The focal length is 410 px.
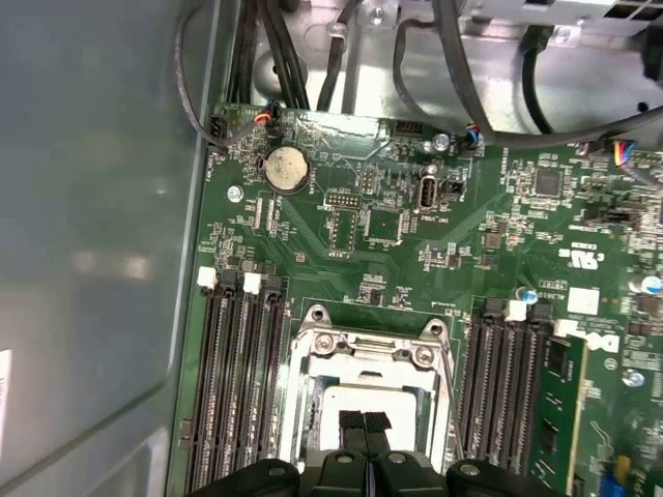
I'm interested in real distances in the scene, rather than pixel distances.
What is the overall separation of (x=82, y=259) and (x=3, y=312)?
2.9 centimetres

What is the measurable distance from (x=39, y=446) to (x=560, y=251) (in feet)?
0.689

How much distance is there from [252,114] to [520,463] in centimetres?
20.7

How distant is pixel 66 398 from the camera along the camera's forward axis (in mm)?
119

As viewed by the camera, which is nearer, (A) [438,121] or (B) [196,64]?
(B) [196,64]

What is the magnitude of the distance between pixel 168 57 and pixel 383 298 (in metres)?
0.136

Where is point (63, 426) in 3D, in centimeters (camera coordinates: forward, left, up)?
(11.9, 7.9, -5.1)

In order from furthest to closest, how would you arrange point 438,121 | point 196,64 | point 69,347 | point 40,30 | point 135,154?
point 438,121
point 196,64
point 135,154
point 69,347
point 40,30

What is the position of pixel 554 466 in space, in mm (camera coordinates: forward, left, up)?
(166, -91, -87)

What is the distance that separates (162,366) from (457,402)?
0.445 ft

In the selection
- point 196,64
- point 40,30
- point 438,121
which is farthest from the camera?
point 438,121

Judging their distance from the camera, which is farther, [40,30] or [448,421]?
[448,421]

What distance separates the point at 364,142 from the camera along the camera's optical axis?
19.5cm

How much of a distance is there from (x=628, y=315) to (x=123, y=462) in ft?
0.751

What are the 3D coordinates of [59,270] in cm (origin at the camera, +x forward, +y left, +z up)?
(11.0, 7.4, -0.5)

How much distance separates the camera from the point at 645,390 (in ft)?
0.614

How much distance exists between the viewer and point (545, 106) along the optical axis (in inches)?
8.06

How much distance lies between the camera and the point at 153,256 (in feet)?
0.540

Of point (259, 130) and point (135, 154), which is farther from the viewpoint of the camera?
point (259, 130)

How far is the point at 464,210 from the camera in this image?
0.193 m

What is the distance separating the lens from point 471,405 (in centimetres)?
18.8

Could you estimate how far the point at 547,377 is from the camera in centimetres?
17.9

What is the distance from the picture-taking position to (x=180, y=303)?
191mm
